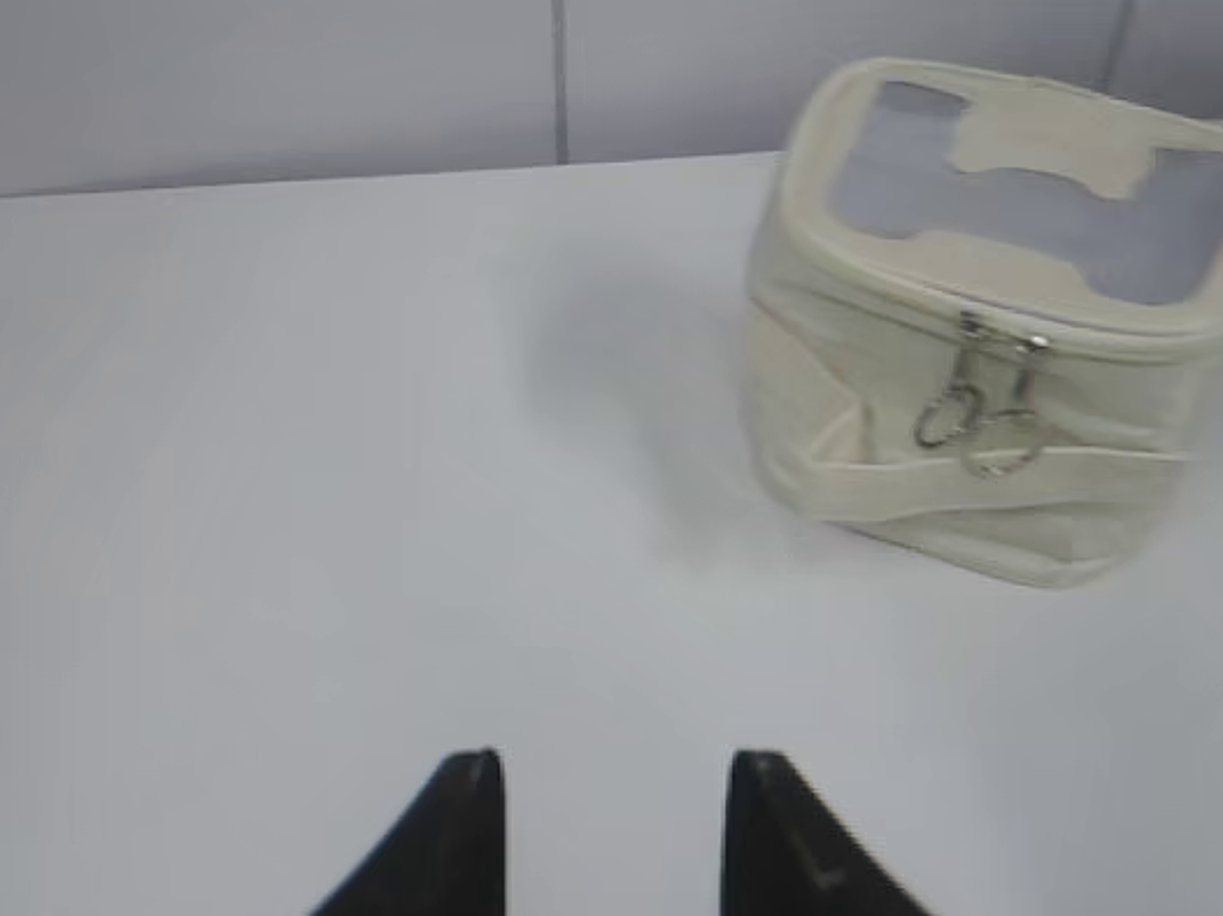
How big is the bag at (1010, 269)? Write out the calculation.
Physical size ≈ 19.3 cm
Endpoints: (919, 549), (1070, 87)
Size in the image = √((1070 - 919)² + (549 - 87)²) = 486 px
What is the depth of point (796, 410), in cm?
45.5
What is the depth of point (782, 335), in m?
0.453
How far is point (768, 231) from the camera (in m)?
0.432
